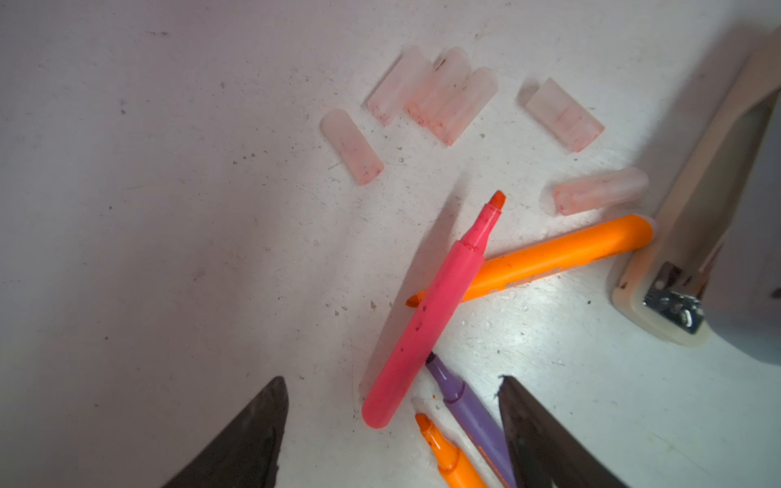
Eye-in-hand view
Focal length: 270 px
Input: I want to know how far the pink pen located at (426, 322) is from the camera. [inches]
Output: around 5 in
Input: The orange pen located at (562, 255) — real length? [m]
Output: around 0.09 m
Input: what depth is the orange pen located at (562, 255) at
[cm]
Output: around 13 cm
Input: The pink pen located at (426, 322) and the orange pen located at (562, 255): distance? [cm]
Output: around 7 cm
